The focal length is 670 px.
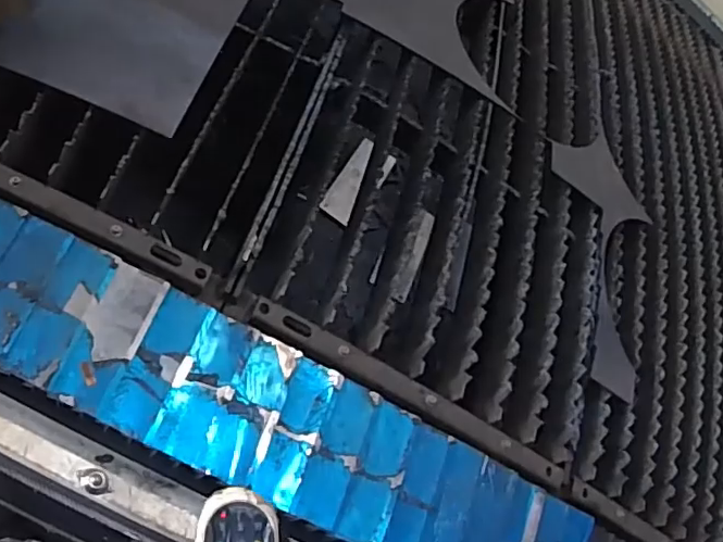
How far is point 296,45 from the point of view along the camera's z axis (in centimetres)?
122.9

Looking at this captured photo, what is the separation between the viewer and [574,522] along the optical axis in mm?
1026

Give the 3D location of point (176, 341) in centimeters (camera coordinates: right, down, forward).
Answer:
(-23.7, 9.1, 83.1)

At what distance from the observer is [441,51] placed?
131.7cm

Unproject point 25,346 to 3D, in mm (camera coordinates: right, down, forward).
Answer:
(-402, 88, 728)

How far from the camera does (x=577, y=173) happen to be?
1.424 metres

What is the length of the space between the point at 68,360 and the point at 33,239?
6.91 inches

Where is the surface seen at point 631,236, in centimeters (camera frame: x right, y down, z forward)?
(63.0, -9.3, 144.8)

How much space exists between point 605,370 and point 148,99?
91.8cm

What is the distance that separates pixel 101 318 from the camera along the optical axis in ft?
2.599

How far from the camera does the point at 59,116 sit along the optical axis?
0.882 meters

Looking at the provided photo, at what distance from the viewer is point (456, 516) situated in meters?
0.927

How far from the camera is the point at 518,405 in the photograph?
1.148 meters

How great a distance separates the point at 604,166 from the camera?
149.6 cm
